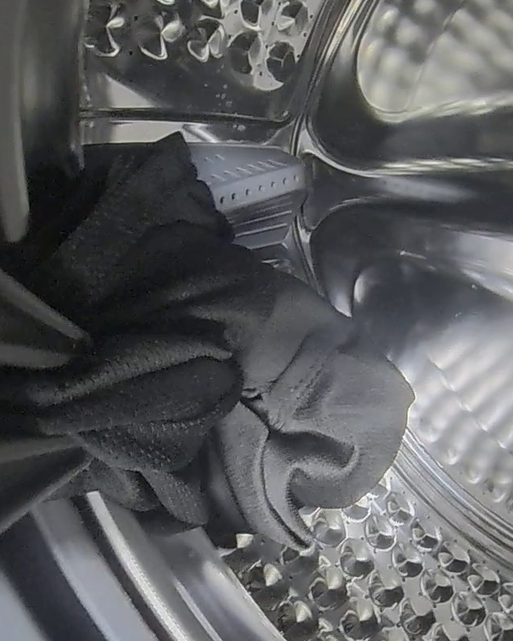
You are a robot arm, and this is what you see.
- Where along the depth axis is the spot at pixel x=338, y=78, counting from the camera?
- The estimated depth of the spot at pixel x=338, y=78 from the camera is 26.2 centimeters.
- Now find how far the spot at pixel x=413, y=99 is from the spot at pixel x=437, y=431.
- The distance separating the spot at pixel x=437, y=431 and the spot at pixel x=413, y=99 is roughly 22.8 centimeters.
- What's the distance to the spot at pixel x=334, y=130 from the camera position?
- The spot at pixel x=334, y=130 lies at roughly 27.2 centimeters from the camera.
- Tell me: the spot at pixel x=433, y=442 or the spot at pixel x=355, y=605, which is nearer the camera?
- Comparing how far the spot at pixel x=433, y=442 and the spot at pixel x=355, y=605 are from the camera, the nearer is the spot at pixel x=355, y=605.
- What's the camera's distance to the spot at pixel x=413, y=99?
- The distance between the lens and the spot at pixel x=413, y=99 is 23.2 centimeters.
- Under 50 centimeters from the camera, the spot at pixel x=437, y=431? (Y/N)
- Y
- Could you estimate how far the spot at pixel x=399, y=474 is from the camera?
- In this image, the depth of the spot at pixel x=399, y=474 is roughly 28.8 centimeters.
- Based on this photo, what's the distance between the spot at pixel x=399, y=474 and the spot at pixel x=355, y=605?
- Taking depth into account, the spot at pixel x=399, y=474 and the spot at pixel x=355, y=605 are 11.2 centimeters apart.
